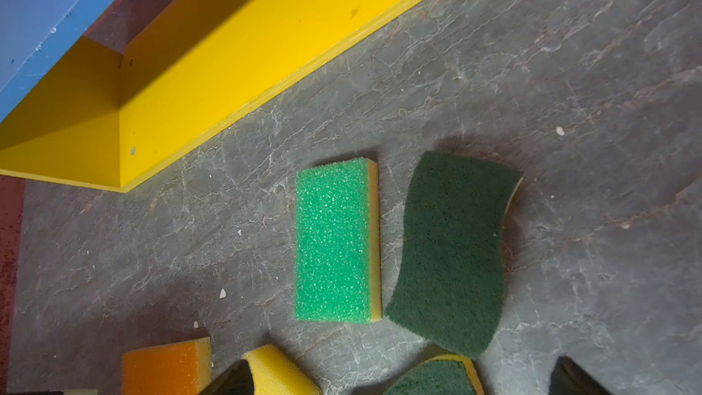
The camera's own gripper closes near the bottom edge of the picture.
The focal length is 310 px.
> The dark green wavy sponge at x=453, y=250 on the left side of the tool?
No
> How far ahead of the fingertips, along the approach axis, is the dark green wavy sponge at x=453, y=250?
About 9.5 cm
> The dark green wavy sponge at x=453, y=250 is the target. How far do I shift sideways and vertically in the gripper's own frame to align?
Right: 3.7 cm, then down: 2.2 cm
